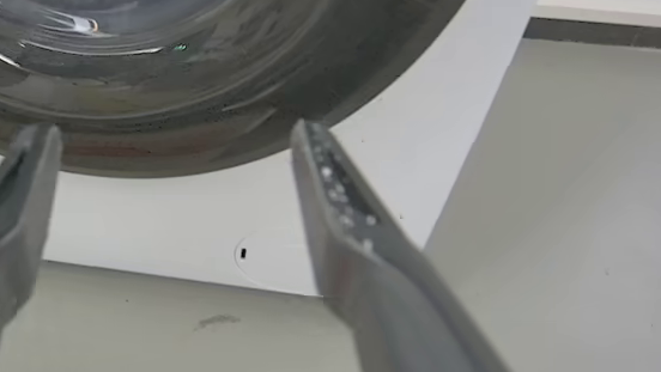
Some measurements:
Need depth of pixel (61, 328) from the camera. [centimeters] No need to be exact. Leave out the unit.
59
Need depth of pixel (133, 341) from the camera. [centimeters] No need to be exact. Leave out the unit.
60
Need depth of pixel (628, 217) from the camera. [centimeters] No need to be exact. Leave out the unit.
87
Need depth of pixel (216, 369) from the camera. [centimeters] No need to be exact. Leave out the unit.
61
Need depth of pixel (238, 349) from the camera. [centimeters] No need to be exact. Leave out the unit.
63
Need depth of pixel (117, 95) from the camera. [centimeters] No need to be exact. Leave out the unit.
40
